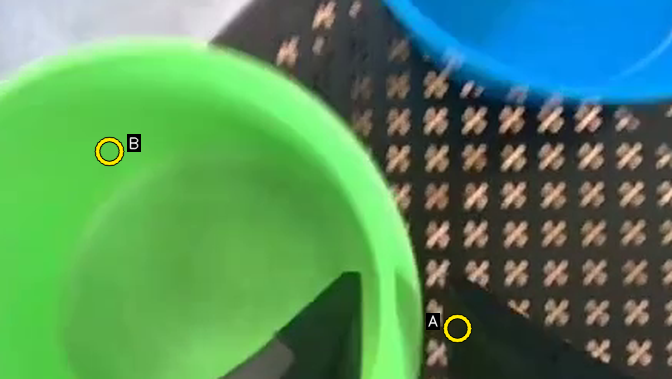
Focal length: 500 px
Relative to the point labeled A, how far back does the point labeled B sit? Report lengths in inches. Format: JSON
{"value_in": 2.2}
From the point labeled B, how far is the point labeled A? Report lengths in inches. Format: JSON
{"value_in": 4.3}
